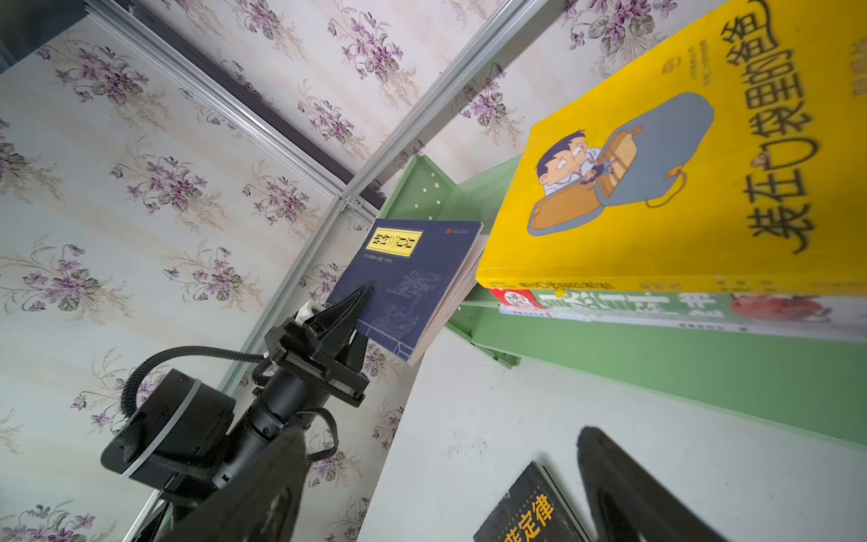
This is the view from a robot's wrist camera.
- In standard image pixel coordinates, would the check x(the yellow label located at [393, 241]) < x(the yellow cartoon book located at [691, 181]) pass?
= yes
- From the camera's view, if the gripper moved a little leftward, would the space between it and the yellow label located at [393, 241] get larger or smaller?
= smaller
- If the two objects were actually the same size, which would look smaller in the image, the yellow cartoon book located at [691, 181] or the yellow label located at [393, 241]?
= the yellow label
